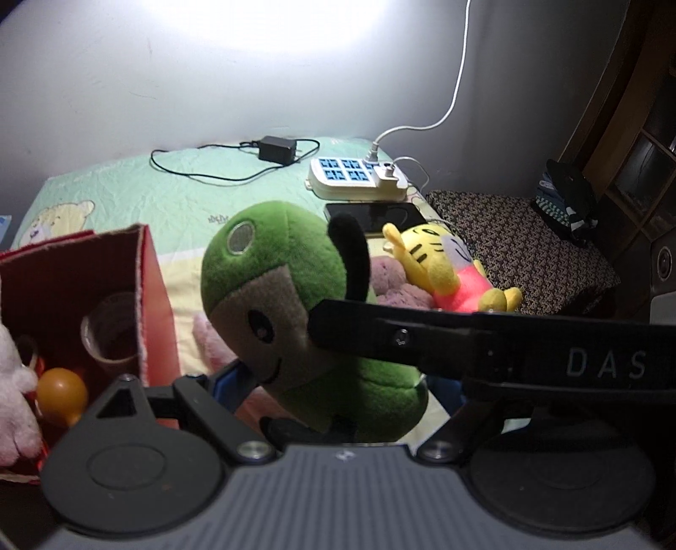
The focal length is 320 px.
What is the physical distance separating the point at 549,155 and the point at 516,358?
133.0cm

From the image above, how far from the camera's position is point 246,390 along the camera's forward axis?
12.6 cm

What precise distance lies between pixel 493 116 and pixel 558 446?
97.9 centimetres

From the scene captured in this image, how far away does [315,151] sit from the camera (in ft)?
1.996

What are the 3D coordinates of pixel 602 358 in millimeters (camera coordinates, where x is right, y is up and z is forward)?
(49, -15, 45)

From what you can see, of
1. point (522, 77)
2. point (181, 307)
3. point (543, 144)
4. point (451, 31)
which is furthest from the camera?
point (543, 144)

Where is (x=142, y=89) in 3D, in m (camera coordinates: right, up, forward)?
(-0.377, 0.349, 0.402)

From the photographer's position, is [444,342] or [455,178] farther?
[455,178]

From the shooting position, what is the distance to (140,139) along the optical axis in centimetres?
47.3

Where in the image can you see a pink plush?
(211, 339)

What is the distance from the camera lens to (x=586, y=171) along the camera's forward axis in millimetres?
1038

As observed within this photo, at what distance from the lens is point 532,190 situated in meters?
1.124

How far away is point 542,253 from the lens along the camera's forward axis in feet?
2.674

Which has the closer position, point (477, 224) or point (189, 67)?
point (189, 67)

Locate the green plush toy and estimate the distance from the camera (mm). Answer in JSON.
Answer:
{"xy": [296, 305], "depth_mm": 109}

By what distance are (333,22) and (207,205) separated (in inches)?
16.71

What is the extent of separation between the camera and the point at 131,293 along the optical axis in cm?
24.9

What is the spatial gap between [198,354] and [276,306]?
0.751ft

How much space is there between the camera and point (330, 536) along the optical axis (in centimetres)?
3.6
